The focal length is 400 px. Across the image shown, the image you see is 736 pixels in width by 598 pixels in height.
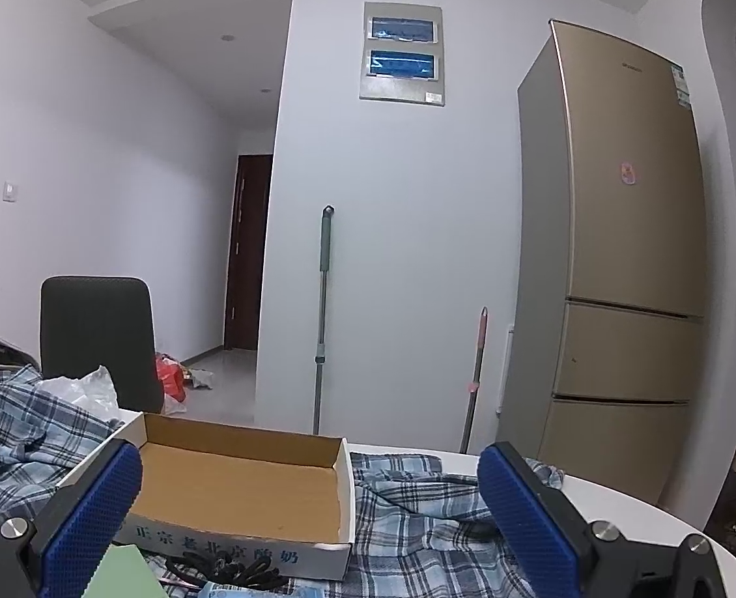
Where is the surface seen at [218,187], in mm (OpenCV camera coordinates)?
(-1472, -1153, 3738)

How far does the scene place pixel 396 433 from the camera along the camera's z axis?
1470 millimetres

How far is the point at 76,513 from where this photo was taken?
6.0 centimetres

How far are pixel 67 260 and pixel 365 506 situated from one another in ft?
7.224

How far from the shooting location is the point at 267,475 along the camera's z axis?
387mm

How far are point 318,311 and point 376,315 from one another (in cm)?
21.1

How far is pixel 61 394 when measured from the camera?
1.258ft

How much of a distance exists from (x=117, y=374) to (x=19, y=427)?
81.5 centimetres

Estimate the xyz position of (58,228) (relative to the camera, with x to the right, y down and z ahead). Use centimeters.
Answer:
(-163.2, -41.7, 165.9)

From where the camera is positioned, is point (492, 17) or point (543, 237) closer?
point (543, 237)

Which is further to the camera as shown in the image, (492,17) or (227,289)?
(227,289)

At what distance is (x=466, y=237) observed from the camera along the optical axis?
1.433 meters

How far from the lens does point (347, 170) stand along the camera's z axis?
144.9 cm

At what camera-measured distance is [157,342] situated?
2833mm

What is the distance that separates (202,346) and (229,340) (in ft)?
1.794

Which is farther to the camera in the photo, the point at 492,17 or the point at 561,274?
the point at 492,17

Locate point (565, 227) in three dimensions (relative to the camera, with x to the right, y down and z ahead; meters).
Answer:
(0.537, -0.196, 0.980)

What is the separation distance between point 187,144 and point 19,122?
183.8 centimetres

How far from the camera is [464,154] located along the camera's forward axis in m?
1.419

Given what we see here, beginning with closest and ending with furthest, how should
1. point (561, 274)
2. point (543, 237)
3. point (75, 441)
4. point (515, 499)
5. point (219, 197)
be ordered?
1. point (515, 499)
2. point (75, 441)
3. point (561, 274)
4. point (543, 237)
5. point (219, 197)

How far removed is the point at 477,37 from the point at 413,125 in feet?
1.769

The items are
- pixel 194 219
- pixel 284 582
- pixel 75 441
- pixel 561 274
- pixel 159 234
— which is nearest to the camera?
pixel 284 582

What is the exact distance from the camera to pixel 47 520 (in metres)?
0.054
